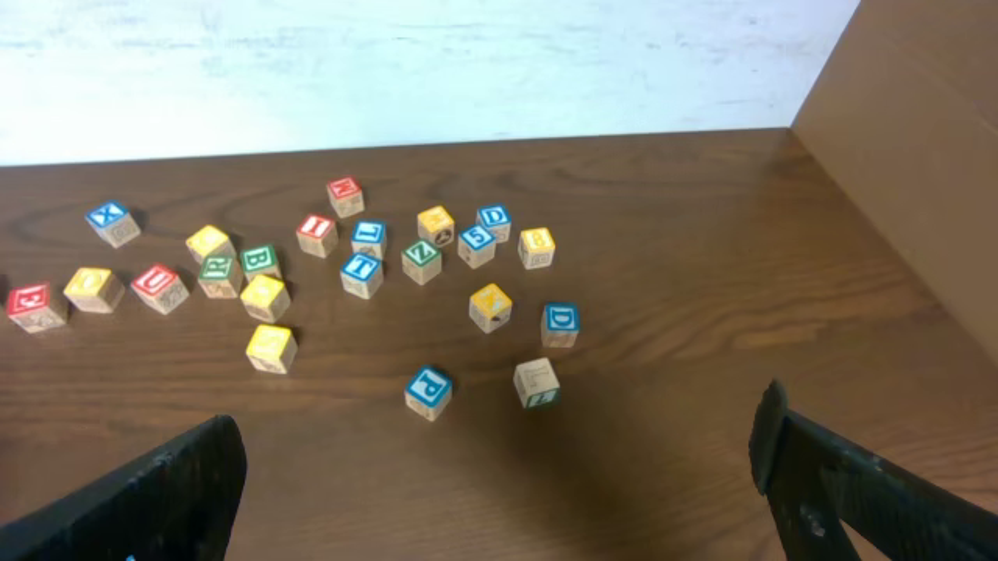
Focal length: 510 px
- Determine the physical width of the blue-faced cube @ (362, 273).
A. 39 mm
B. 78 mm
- A
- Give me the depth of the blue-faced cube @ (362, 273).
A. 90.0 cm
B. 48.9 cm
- B
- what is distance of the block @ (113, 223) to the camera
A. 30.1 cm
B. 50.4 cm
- B
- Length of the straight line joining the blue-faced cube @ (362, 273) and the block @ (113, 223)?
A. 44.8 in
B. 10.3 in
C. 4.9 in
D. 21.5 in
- B
